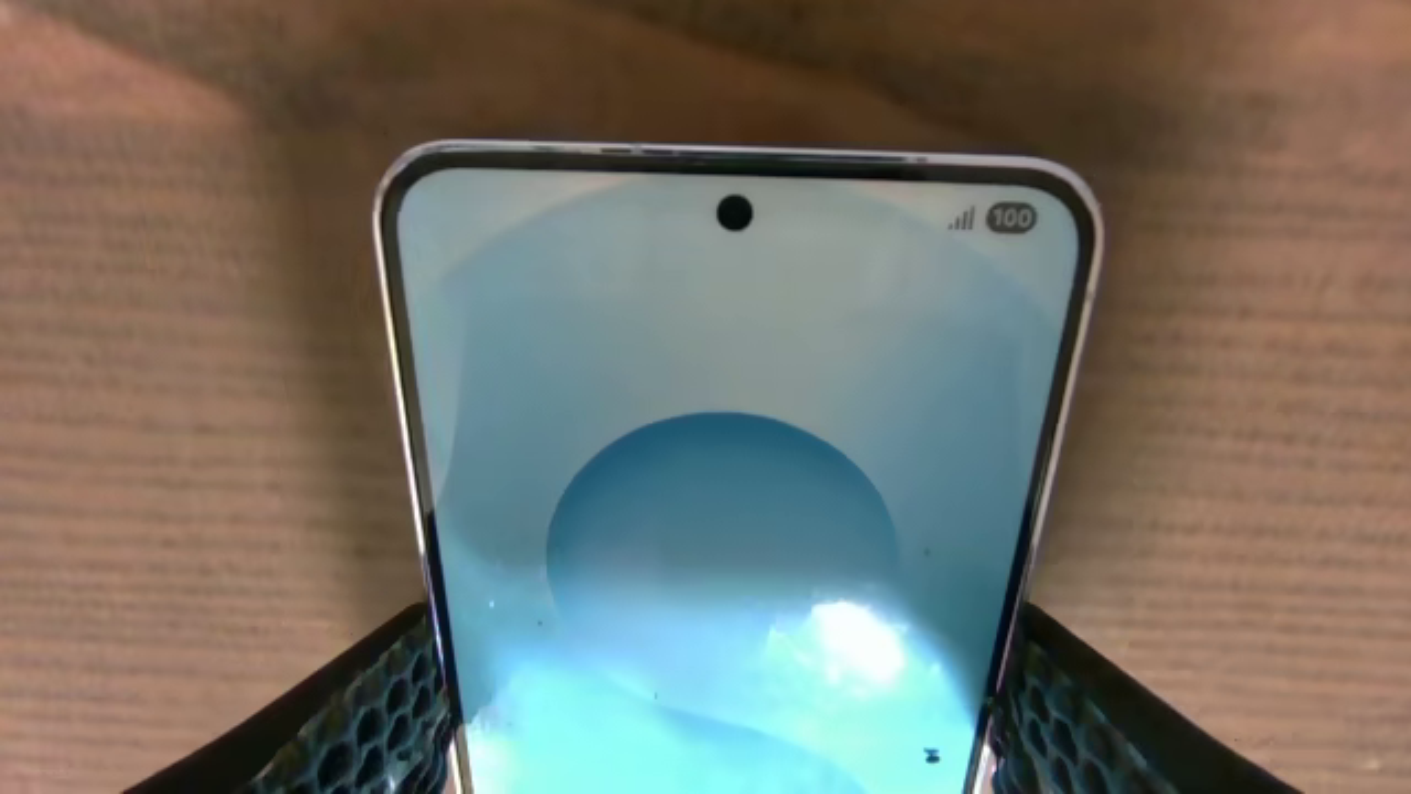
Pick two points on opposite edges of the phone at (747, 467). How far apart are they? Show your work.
Physical size ≈ 6.9 cm
Edges: (408, 467), (1052, 467)
Size in the image = 1052 − 408 = 644 px
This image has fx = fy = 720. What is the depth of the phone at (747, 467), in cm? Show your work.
Distance = focal length × physical size / size in the image = 720 × 6.9 / 644 = 7.7 cm
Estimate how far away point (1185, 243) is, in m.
0.076
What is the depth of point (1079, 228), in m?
0.067
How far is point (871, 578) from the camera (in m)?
0.080
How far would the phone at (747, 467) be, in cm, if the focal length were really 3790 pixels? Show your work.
Distance = focal length × physical size / size in the image = 3790 × 6.9 / 644 = 40.6 cm
